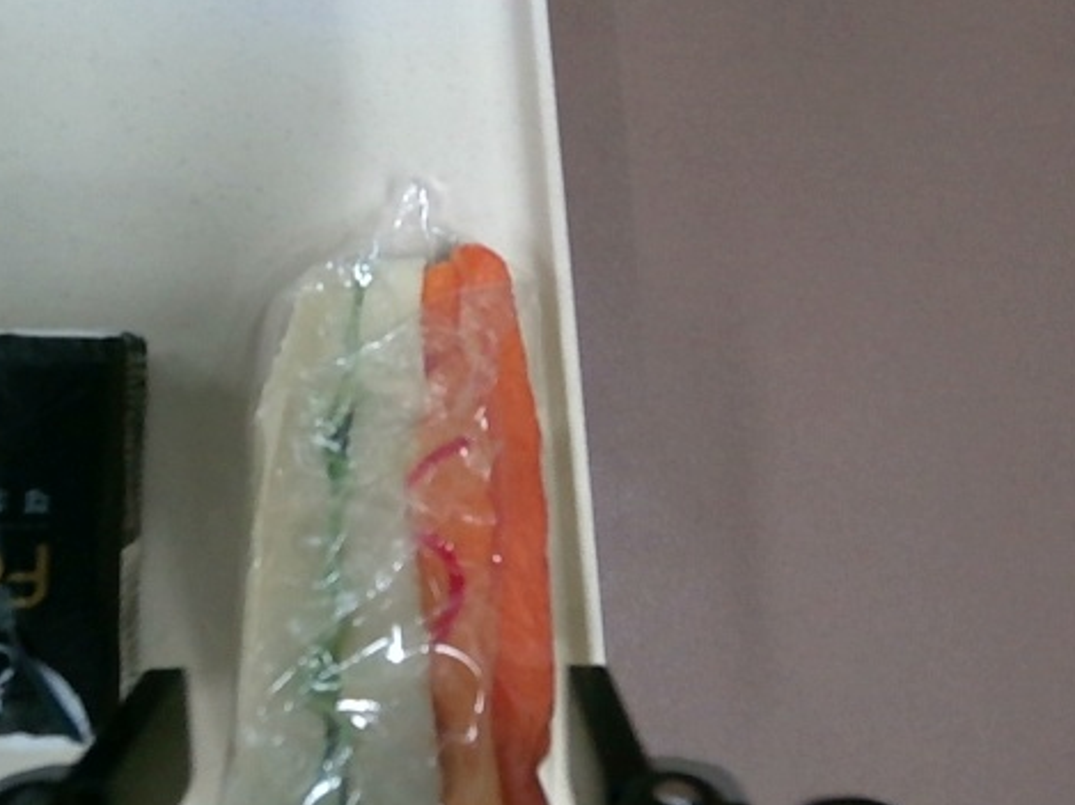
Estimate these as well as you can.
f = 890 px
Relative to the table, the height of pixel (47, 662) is 3 cm.
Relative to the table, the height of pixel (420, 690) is 5 cm.
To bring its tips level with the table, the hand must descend 3 cm.
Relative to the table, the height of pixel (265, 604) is 4 cm.
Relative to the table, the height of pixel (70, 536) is 3 cm.
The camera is 19 cm above the table.
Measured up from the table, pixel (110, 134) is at 0 cm.
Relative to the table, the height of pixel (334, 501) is 4 cm.
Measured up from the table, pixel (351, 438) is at 4 cm.
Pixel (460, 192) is 0 cm above the table.
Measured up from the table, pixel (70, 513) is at 3 cm.
